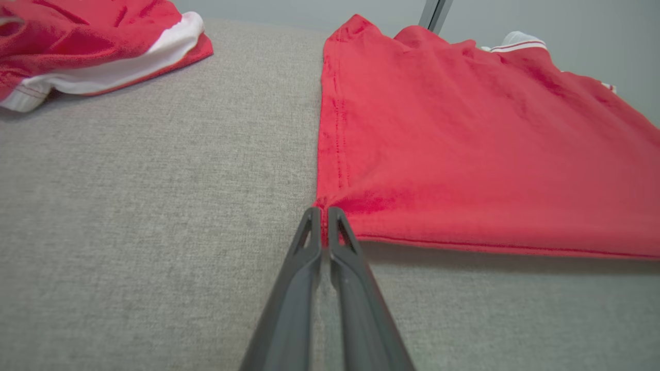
Which has the larger depth value, the garment at (x=464, y=139) or pixel (x=558, y=256)?
The garment at (x=464, y=139).

what is distance of pixel (x=491, y=18) to the camera
Spell it out.
Sixty-two centimetres.

How much more depth does pixel (x=586, y=89) have than pixel (x=603, y=296)? Spell it out.
Thirteen centimetres.

